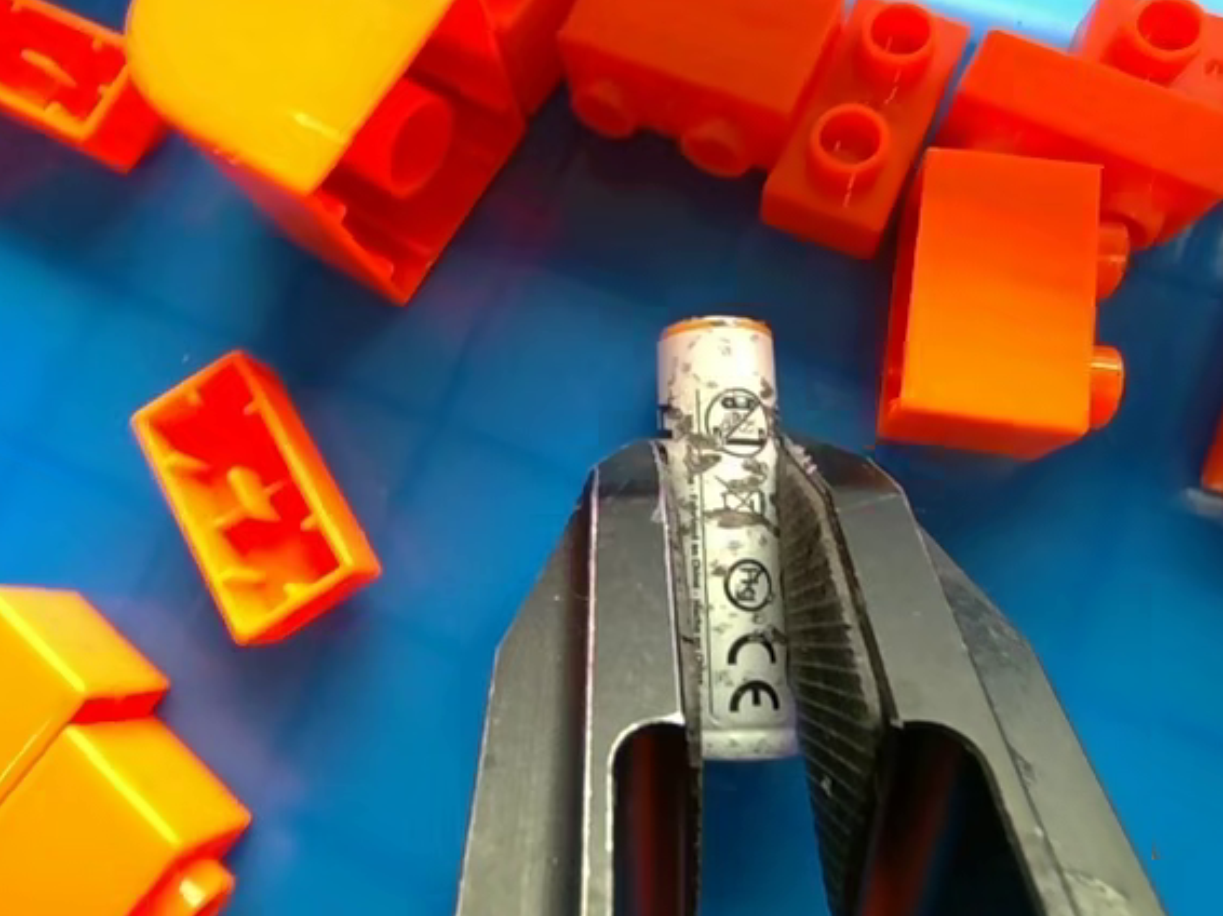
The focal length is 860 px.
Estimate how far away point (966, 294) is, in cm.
9.8
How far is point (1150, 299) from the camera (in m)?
0.11
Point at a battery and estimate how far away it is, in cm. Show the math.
Position in the image: (716, 361)
Edges: (713, 317), (736, 759)
Apparent span = √((736 - 713)² + (759 - 317)²) = 443 px
Real span ≈ 4.7 cm
Distance from the camera = focal length × real span / apparent span = 860 × 4.7 / 443 = 9.1 cm
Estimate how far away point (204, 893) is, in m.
0.10
